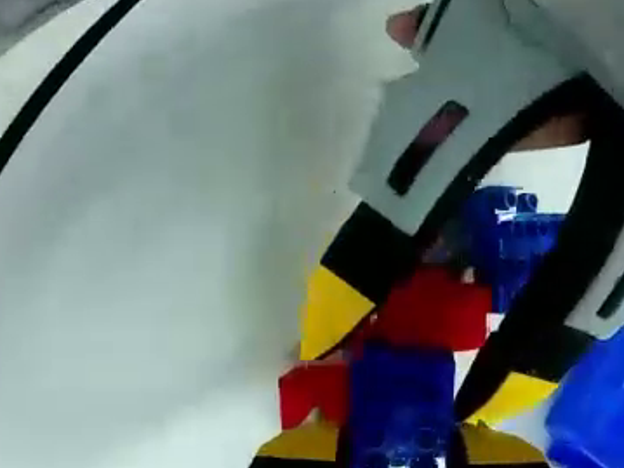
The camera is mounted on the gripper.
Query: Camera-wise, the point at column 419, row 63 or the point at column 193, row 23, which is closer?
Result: point at column 419, row 63
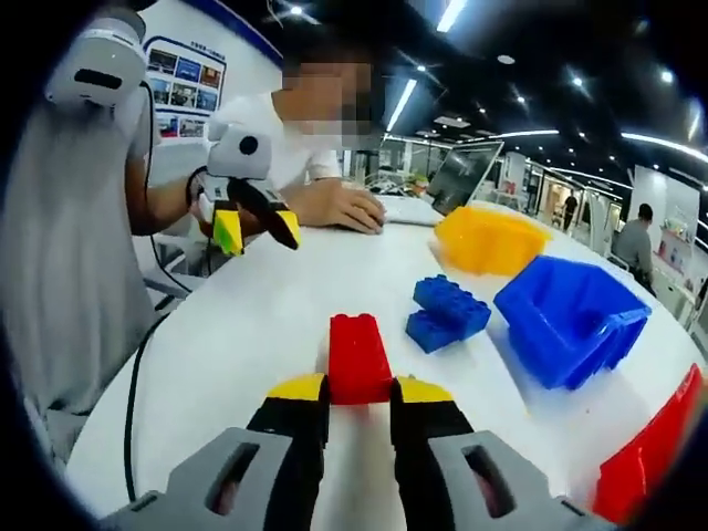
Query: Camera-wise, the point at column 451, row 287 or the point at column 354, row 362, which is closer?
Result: point at column 354, row 362
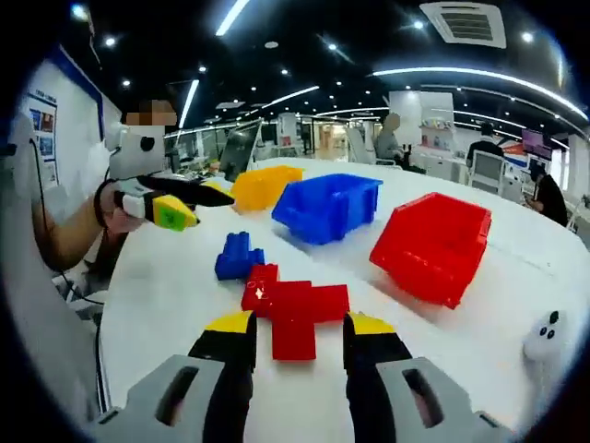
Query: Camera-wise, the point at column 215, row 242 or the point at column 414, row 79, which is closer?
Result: point at column 215, row 242
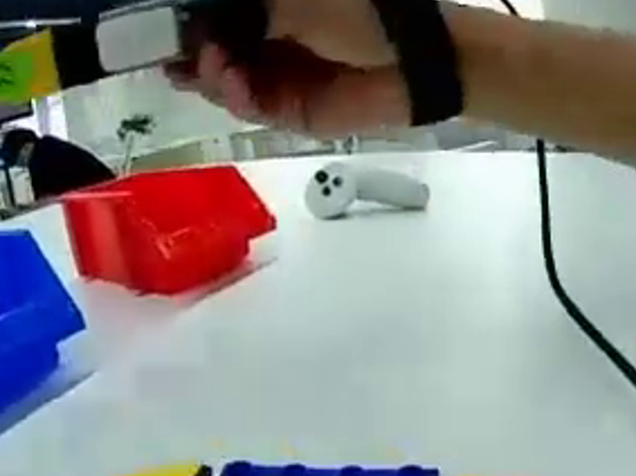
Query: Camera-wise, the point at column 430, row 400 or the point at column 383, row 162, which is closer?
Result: point at column 430, row 400
